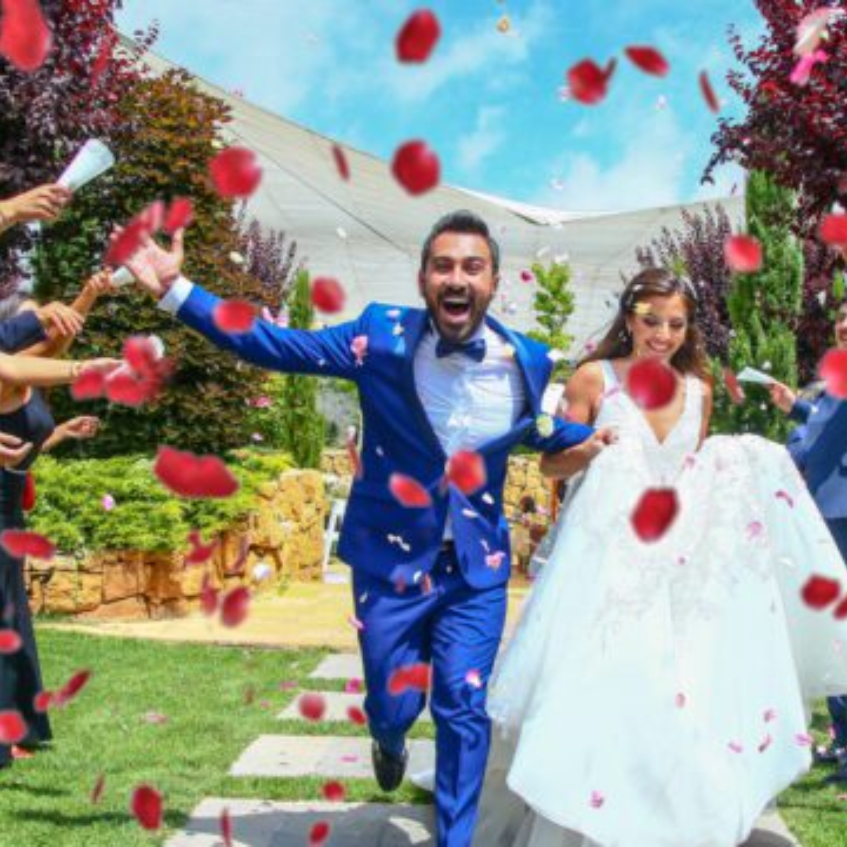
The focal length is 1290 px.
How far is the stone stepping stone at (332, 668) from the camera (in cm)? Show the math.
Edges: (310, 673), (363, 673)
Actual span ~ 32.6 cm
Apparent span = 363 - 310 = 53 px
Distance from the camera = focal length * actual span / apparent span = 1290 * 32.6 / 53 = 793.5 cm
